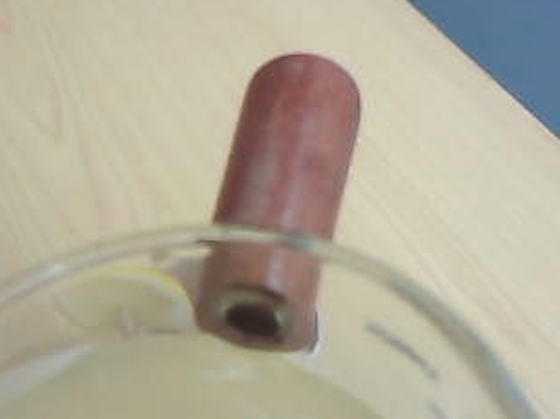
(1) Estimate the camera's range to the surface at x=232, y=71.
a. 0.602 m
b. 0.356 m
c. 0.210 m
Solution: a
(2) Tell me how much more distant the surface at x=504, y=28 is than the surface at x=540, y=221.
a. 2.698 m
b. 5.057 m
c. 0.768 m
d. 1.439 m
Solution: d
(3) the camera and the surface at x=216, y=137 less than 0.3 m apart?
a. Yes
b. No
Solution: b
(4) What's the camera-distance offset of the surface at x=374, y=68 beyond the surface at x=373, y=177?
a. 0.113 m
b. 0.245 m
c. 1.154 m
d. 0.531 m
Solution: a
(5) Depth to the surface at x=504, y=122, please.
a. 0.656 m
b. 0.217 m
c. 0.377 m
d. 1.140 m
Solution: a
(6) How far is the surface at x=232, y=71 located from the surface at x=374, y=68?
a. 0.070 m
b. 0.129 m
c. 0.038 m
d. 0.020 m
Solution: b
